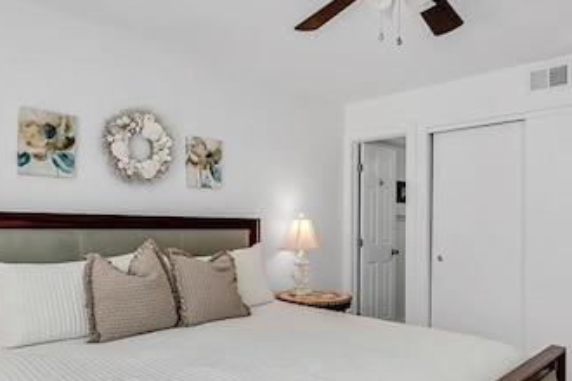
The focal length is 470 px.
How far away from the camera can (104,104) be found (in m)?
2.89

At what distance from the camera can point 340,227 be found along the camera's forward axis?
4503 mm

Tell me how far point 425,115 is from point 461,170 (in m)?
0.56

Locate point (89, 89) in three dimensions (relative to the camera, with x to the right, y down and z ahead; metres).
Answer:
(-1.13, -0.56, 2.83)

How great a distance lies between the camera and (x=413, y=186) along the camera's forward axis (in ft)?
13.3

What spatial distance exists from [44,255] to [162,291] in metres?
0.69

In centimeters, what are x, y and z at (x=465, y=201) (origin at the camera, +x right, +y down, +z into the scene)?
(144, 11, 377)

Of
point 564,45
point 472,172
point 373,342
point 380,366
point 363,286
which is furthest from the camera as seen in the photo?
point 363,286

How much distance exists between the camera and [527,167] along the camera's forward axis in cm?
342

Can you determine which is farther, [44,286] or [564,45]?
[564,45]

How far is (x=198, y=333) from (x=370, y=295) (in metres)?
2.81

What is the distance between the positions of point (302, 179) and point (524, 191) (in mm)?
1744

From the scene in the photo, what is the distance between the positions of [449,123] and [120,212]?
2.59 m

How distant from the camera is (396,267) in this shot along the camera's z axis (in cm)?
498

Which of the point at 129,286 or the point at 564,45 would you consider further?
the point at 564,45

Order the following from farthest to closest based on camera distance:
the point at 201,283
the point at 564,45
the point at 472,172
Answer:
the point at 472,172 > the point at 564,45 > the point at 201,283

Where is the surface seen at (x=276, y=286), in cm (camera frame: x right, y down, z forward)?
(-8, 81, 380)

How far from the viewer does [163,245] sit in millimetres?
2928

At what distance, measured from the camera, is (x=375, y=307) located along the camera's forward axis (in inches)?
183

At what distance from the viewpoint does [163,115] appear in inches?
125

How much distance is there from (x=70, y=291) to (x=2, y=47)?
4.40 feet

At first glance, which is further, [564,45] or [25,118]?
[564,45]

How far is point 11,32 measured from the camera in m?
2.59
